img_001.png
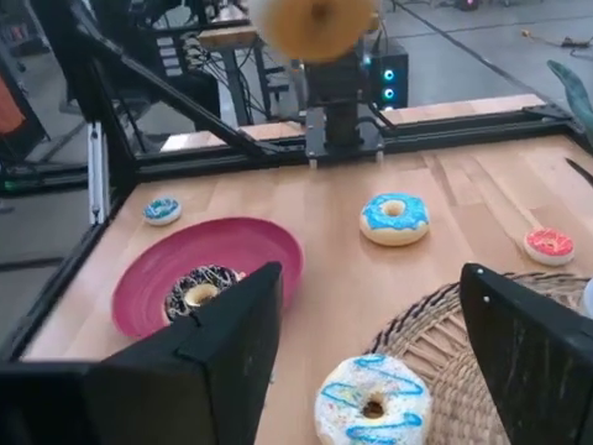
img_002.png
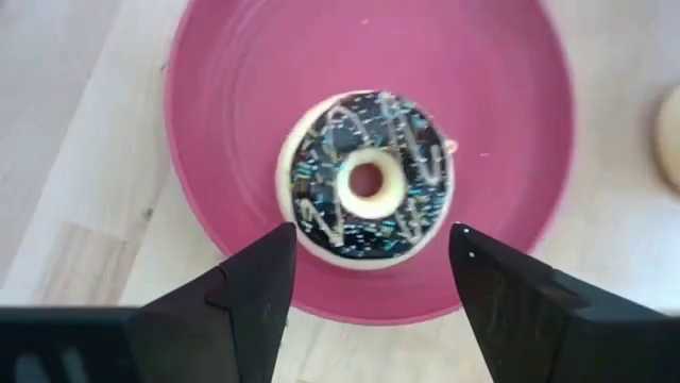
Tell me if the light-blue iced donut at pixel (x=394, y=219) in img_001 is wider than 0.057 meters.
yes
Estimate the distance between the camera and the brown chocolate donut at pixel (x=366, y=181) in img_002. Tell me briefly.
Approximately 0.159 meters.
